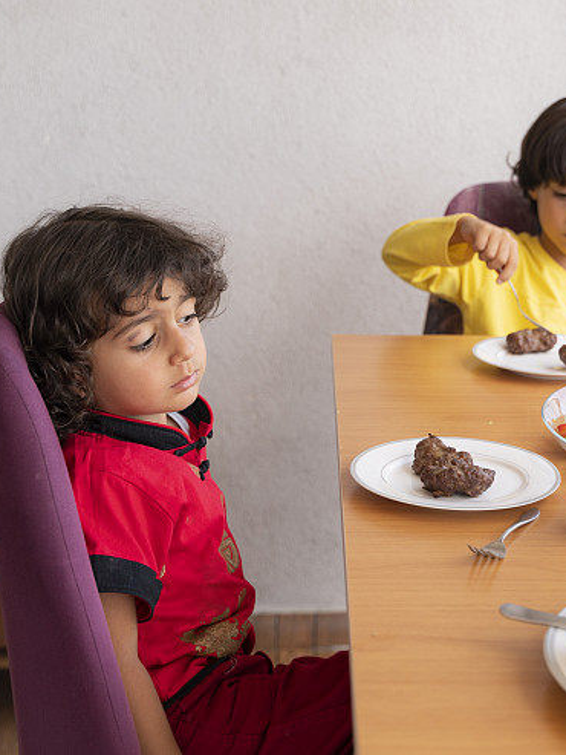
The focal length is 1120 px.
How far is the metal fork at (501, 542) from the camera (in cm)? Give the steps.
Edges: (470, 552), (540, 510)
Actual size ≈ 7.6 cm
Apparent size = √((540 − 470)² + (552 − 510)²) = 82 px
Depth = focal length × actual size ÷ apparent size = 1120 × 7.6 ÷ 82 = 103.8 cm
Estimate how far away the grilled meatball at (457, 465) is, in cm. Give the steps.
Edges: (415, 448), (489, 487)
Actual size ≈ 8.9 cm
Apparent size = √((489 − 415)² + (487 − 448)²) = 84 px
Depth = focal length × actual size ÷ apparent size = 1120 × 8.9 ÷ 84 = 118.7 cm
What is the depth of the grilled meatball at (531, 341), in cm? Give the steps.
Edges: (504, 342), (557, 339)
Actual size ≈ 8.1 cm
Apparent size = √((557 − 504)² + (342 − 339)²) = 53 px
Depth = focal length × actual size ÷ apparent size = 1120 × 8.1 ÷ 53 = 171.2 cm
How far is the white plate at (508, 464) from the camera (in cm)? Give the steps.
Edges: (350, 474), (560, 474)
Actual size ≈ 23.1 cm
Apparent size = 560 − 350 = 210 px
Depth = focal length × actual size ÷ apparent size = 1120 × 23.1 ÷ 210 = 123.2 cm
